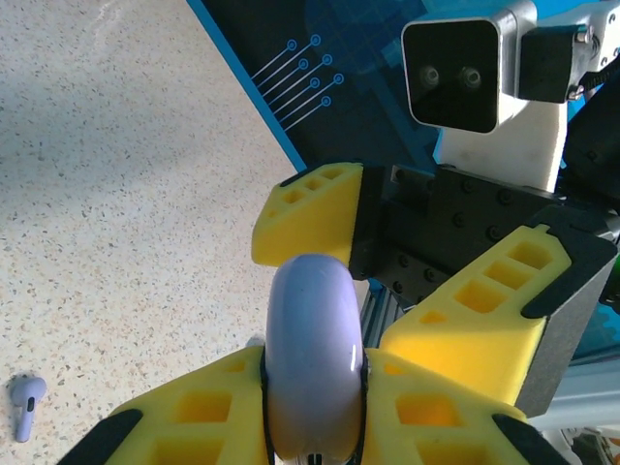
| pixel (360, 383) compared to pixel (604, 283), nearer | Pixel (360, 383) |
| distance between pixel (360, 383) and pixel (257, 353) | 25 millimetres |
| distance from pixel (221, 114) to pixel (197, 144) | 96 millimetres |
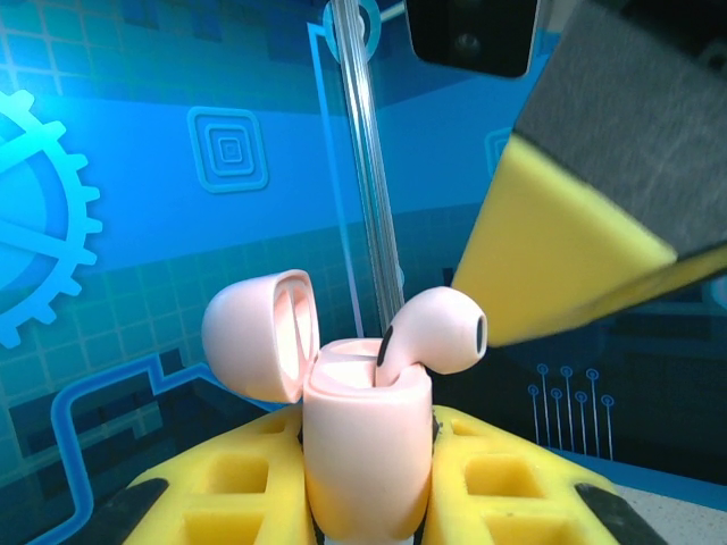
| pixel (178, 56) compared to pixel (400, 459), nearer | Pixel (400, 459) |
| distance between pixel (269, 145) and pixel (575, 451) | 677 millimetres |
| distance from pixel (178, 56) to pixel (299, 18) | 246 millimetres |
